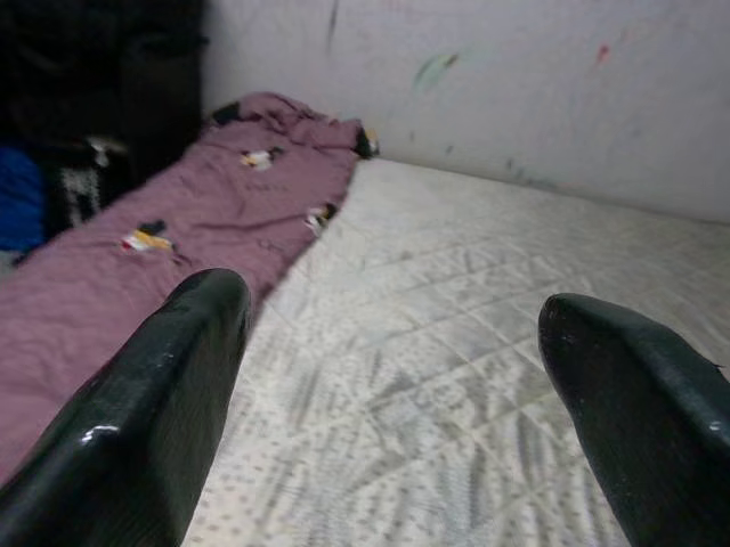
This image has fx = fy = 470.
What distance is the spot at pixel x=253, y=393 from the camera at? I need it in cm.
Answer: 58.2cm
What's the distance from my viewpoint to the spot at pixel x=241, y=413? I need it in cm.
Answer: 55.4cm
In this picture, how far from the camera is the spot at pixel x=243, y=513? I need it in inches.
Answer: 17.9in
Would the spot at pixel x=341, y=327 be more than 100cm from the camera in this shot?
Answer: no
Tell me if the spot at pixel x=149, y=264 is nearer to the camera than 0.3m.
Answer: no
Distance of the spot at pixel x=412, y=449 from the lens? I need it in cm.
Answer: 54.0cm
